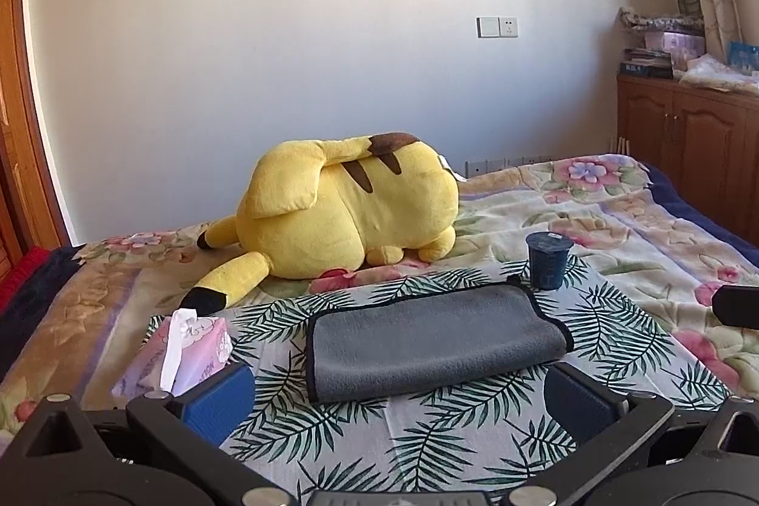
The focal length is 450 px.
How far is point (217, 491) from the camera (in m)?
0.06
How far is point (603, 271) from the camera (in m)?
0.69
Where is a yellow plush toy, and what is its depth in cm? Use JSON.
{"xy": [338, 225], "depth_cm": 72.2}
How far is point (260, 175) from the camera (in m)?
0.68
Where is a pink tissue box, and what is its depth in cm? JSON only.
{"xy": [190, 352], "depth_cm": 45.2}
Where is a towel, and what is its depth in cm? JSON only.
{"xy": [435, 343], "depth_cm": 51.2}
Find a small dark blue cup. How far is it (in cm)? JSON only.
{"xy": [547, 261], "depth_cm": 60.0}
